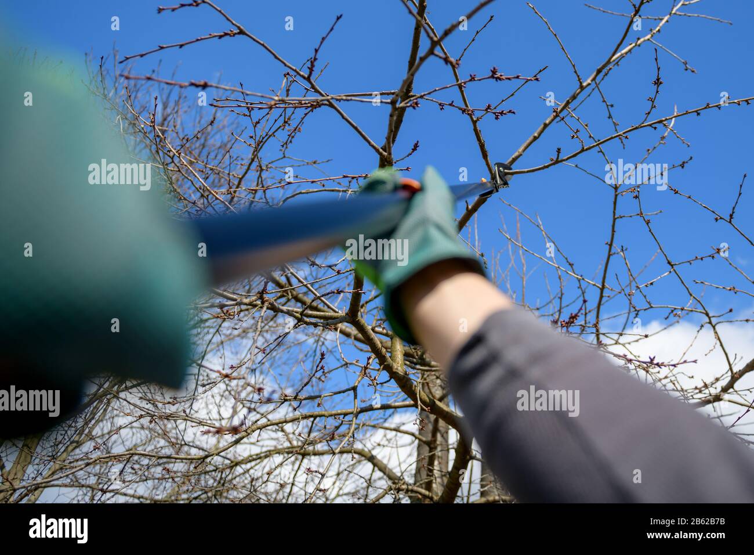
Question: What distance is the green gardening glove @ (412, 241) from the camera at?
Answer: 521mm

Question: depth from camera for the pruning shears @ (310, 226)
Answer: 568mm

